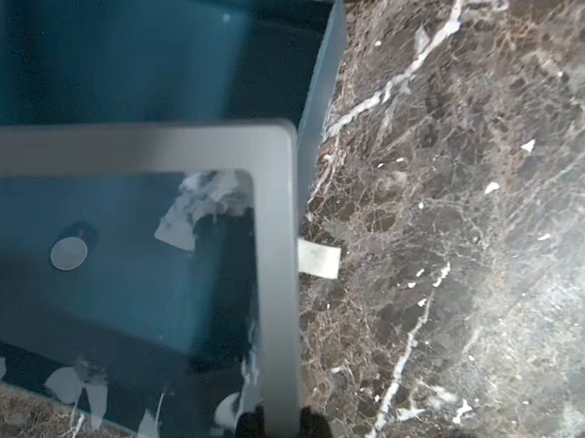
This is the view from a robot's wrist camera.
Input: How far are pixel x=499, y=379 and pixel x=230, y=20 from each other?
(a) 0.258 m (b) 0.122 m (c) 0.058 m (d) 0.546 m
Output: a
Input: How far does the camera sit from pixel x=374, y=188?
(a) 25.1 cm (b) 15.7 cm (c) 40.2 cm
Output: a
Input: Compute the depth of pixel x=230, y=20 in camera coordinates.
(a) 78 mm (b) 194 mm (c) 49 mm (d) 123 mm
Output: b
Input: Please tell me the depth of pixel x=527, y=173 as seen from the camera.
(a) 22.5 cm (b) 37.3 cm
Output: a
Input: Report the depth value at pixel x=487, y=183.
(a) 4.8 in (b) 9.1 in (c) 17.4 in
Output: b
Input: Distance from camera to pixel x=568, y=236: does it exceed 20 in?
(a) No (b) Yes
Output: a
